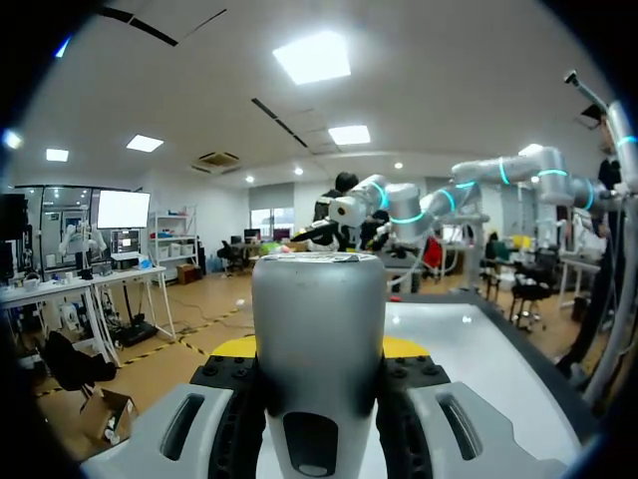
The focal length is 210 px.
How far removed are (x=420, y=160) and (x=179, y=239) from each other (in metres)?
5.352

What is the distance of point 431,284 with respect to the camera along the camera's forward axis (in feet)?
11.539

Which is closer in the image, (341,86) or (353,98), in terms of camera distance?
(341,86)

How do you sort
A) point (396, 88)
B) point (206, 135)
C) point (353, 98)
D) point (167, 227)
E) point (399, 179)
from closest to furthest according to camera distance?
point (396, 88), point (353, 98), point (206, 135), point (167, 227), point (399, 179)

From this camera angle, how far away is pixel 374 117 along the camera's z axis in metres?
2.525

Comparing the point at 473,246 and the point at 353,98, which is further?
the point at 353,98

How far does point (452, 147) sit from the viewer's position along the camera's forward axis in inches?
121.21

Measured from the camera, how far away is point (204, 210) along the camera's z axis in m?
4.642

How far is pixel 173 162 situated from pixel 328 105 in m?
3.333

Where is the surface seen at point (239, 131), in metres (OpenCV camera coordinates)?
(-1.292, -1.773, 2.709)

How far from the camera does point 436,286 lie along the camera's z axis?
11.025ft

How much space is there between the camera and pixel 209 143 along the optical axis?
2.901 metres

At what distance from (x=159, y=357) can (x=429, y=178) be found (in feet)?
19.200

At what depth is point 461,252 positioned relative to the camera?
13.689ft

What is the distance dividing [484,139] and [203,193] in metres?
6.165

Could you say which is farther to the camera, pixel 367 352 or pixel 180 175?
pixel 180 175

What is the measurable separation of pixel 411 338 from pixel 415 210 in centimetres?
36.5

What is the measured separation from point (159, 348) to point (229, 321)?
0.954m

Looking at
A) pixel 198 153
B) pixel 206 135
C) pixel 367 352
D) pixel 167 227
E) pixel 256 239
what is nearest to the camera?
pixel 367 352

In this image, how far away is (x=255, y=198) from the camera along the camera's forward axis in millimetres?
5499

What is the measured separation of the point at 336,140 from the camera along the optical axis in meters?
3.267

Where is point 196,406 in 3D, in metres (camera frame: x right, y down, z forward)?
(-0.042, 0.053, 0.046)

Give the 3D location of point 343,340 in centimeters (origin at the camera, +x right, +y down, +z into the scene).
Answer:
(0.7, 3.2, 6.6)
